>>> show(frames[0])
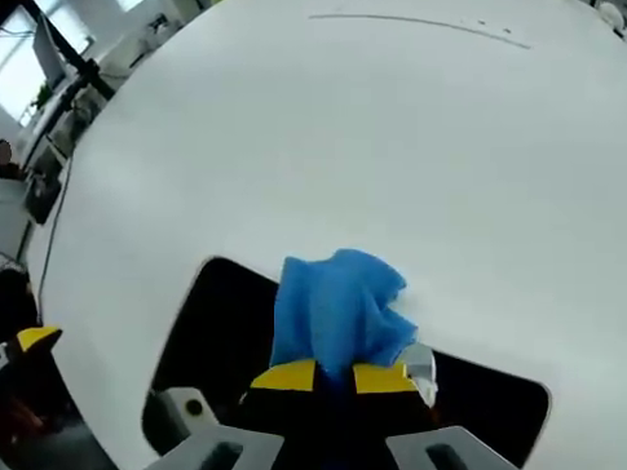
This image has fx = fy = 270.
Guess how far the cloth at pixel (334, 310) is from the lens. The cloth at pixel (334, 310) sits about 10.9 centimetres away.
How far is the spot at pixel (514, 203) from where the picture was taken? Looks like 14.2 centimetres.
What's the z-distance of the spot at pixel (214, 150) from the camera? 23.1 centimetres.
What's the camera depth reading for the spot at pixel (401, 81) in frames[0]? Close to 20.6 centimetres.
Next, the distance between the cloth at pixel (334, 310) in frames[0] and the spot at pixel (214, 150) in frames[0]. Roughly 19.1 centimetres.
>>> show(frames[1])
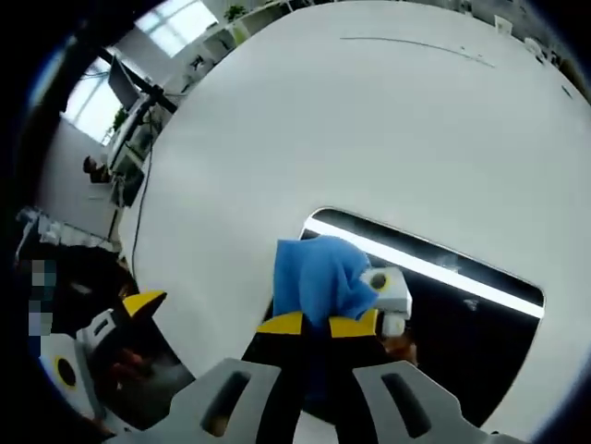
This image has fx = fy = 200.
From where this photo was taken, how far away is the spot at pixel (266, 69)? That's 28.0 centimetres.
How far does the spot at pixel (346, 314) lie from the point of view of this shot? It's roughly 10.3 centimetres from the lens.
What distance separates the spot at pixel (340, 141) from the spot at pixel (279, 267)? ~12.8 centimetres
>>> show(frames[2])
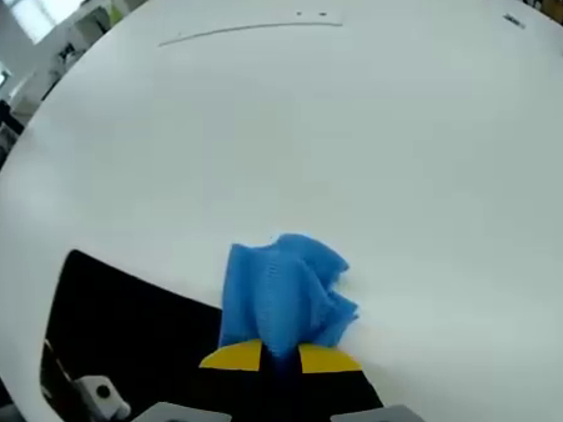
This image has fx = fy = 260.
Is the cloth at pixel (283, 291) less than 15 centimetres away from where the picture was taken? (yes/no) Yes.
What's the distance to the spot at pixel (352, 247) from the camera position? About 15.0 centimetres.
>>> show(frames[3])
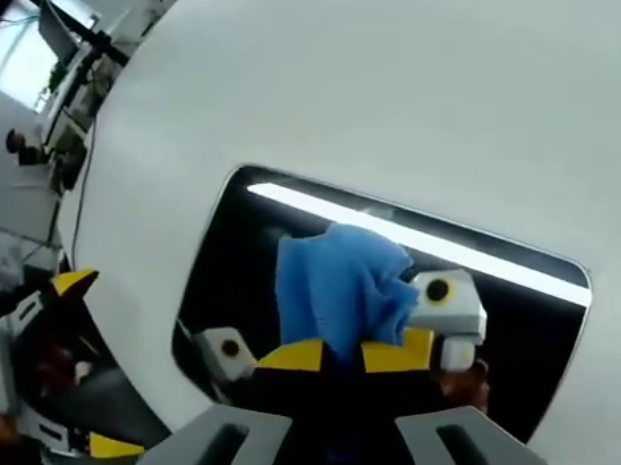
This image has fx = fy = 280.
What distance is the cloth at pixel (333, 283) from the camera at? It's roughly 10.5 centimetres from the lens.
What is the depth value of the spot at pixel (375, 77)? It's roughly 16.5 centimetres from the lens.
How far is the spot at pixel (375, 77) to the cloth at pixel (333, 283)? About 14.2 centimetres.
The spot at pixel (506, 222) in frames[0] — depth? Approximately 13.9 centimetres.
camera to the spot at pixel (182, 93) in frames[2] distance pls Roughly 25.3 centimetres from the viewpoint.
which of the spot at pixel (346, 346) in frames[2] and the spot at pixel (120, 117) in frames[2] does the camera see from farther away I think the spot at pixel (120, 117) in frames[2].
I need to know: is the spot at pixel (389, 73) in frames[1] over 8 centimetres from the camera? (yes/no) Yes.
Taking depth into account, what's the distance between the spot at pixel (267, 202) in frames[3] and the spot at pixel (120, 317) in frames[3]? Just about 21.5 centimetres.
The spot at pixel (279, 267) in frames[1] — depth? 12.8 centimetres or so.
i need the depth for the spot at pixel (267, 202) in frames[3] I'd estimate 17.4 centimetres.
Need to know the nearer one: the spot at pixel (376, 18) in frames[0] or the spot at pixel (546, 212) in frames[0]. It looks like the spot at pixel (546, 212) in frames[0] is nearer.
